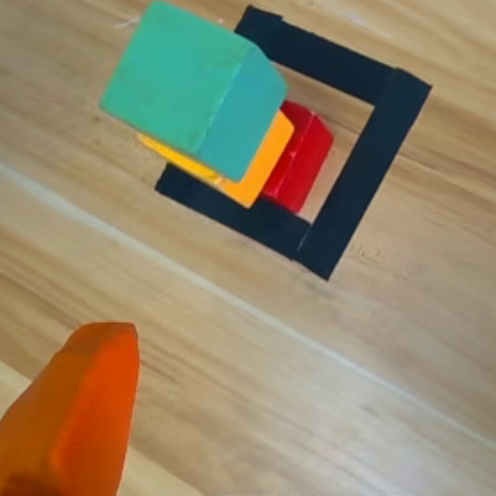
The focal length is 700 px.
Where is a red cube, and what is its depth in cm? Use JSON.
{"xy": [287, 188], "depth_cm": 30.7}
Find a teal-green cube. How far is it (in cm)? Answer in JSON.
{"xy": [196, 86], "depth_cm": 22.1}
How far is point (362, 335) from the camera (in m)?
0.33
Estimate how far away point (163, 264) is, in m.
0.35
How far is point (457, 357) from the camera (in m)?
0.32
